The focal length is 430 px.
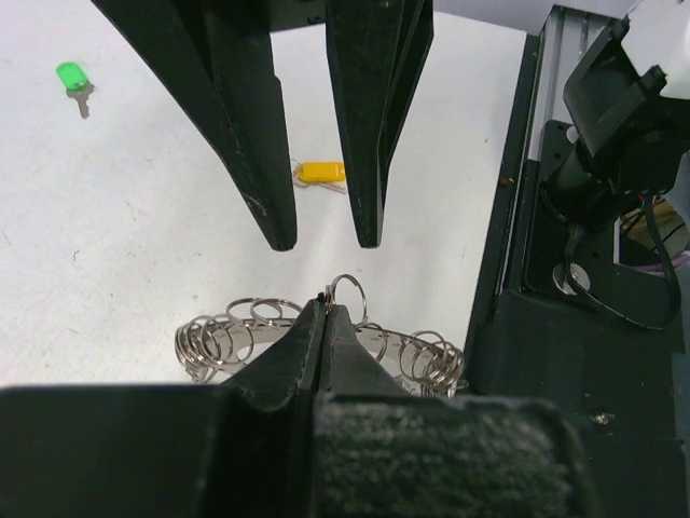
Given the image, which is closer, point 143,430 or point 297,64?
point 143,430

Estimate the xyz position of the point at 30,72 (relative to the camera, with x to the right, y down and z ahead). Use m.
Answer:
(-0.327, -0.200, 0.439)

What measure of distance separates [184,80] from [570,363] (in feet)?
1.044

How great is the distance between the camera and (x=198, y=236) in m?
0.353

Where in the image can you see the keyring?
(232, 334)

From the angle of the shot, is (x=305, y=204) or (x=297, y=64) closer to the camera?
(x=305, y=204)

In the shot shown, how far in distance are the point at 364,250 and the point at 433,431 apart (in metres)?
0.322

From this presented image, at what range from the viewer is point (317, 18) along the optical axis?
0.143m

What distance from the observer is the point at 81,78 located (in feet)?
1.414

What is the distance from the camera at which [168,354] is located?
0.305 meters

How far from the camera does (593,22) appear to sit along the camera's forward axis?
0.516 m

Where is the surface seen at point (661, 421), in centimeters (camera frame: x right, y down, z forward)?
(22.4, 11.1, 29.5)

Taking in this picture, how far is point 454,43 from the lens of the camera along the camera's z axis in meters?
0.485

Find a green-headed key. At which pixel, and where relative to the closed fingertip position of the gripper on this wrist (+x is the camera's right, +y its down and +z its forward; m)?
(71, 79), offset (-0.273, -0.206, 0.280)

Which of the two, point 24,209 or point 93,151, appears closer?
point 24,209

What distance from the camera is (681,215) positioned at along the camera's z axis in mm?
386

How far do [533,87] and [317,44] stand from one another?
0.802ft

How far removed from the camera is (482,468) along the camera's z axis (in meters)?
0.030

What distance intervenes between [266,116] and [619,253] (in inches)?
14.04
